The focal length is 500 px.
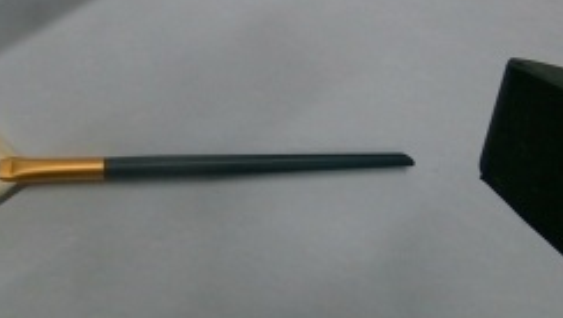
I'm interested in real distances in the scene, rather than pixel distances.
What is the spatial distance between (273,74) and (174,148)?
0.154 ft

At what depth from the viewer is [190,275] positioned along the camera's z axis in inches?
6.61

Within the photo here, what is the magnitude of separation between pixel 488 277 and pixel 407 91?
0.072 metres

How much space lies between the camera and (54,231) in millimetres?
161

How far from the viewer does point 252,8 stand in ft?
0.633

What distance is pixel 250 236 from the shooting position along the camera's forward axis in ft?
0.573

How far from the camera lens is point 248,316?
0.169 meters

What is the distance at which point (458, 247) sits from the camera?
190 millimetres

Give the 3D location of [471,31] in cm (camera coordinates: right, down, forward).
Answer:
(7.5, -5.2, 21.0)

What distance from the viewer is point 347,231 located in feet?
0.598

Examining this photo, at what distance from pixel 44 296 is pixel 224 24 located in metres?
0.116

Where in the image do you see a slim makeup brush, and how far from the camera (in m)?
[238, 164], 0.177 m

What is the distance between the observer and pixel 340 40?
198mm

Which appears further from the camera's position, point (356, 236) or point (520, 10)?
point (520, 10)

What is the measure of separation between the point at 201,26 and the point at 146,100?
0.036m

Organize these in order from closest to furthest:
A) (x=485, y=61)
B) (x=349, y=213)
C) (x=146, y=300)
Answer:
(x=146, y=300), (x=349, y=213), (x=485, y=61)

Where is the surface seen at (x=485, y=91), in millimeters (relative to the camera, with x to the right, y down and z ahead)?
(78, -27, 206)

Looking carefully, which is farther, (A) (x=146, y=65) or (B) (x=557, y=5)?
(B) (x=557, y=5)
